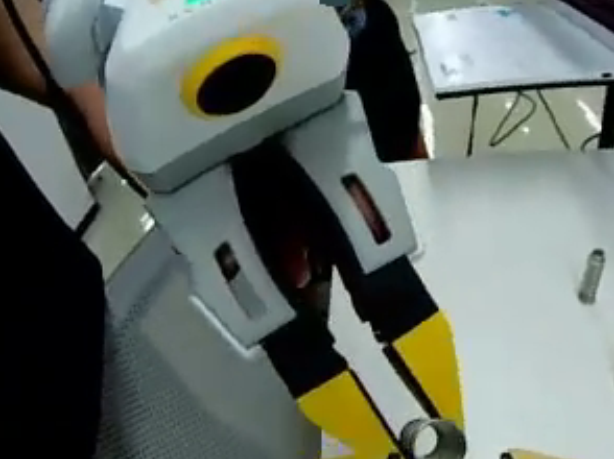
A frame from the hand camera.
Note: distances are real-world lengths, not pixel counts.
the spot at pixel <544, 307> distance from the spot at pixel <289, 445> - 245 mm
camera range to the spot at pixel <577, 399> - 265 mm
lens-to-spot at pixel <289, 445> distance - 305 mm
